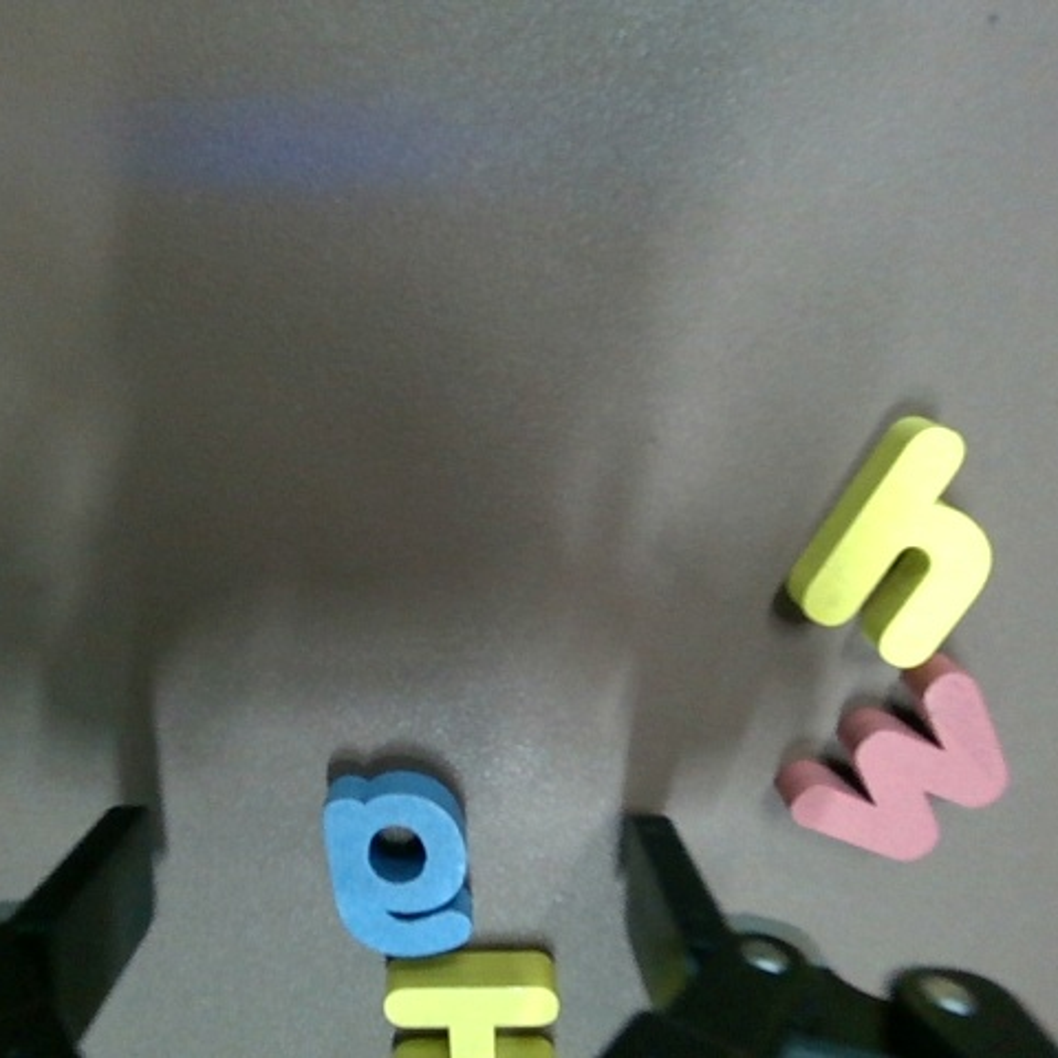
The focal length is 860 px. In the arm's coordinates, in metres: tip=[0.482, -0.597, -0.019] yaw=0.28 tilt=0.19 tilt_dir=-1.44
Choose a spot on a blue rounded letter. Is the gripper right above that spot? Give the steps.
Blue rounded letter: pixel (395, 862)
Going straight down, the gripper lands at: (391, 861)
Gap right in the image ≈ 0.002 m
Gap up in the image ≈ 0.010 m
Image right, in the arm's axes = (cos(yaw), sin(yaw)) = (cos(0.28), sin(0.28)) = (0.961, 0.276)
Image up, in the arm's axes = (-sin(yaw), cos(yaw)) = (-0.276, 0.961)
Move = gap right × image right + gap up × image up = 0.002 × (0.961, 0.276) + 0.010 × (-0.276, 0.961) = (-0.001, 0.010) m
New position = tip + move = (0.482, -0.597) + (-0.001, 0.010) = (0.481, -0.587) m
Distance to move = √((-0.001)² + 0.010²) = 0.010 m
Lined up (within 0.02 m)? 0.010 < 0.02, so yes
